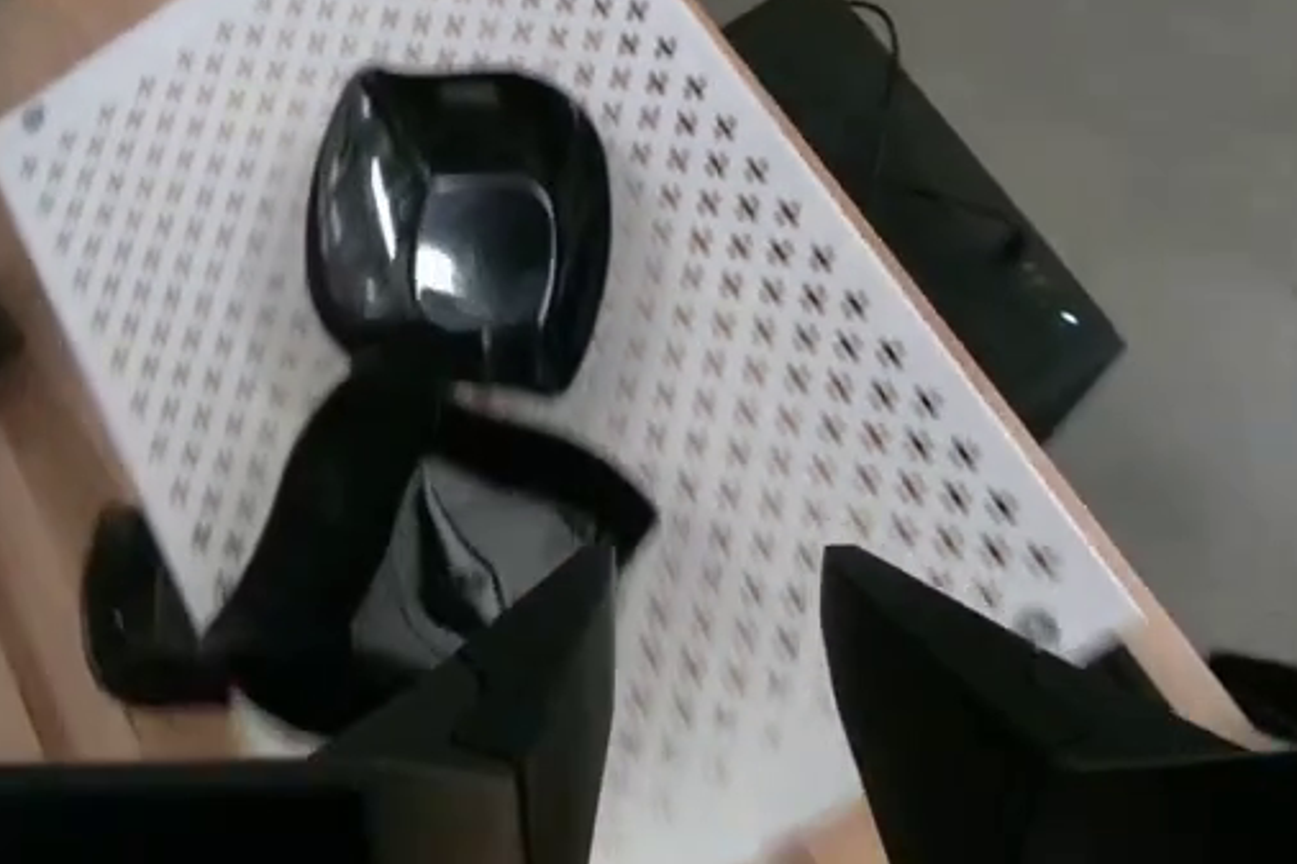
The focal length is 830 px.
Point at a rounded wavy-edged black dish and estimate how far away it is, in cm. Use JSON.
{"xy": [462, 206], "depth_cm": 21.4}
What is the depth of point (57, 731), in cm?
38.7
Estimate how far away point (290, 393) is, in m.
0.244
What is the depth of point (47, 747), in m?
0.387
